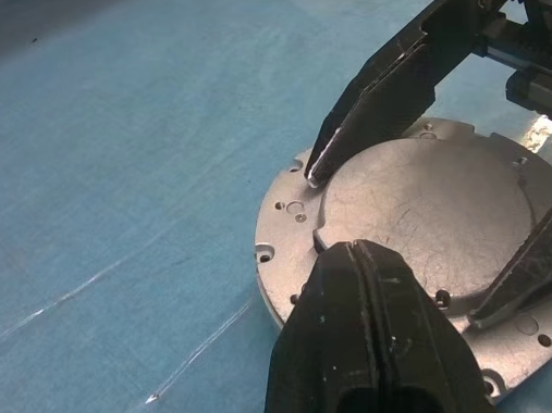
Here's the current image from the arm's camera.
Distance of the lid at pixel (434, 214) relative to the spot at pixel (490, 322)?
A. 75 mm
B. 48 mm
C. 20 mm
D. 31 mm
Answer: D. 31 mm
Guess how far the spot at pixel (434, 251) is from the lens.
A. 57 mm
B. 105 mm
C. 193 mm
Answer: B. 105 mm
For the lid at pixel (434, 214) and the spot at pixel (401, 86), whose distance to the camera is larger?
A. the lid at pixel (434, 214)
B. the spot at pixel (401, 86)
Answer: B. the spot at pixel (401, 86)
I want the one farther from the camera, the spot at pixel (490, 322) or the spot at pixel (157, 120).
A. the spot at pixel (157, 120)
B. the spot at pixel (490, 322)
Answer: A. the spot at pixel (157, 120)
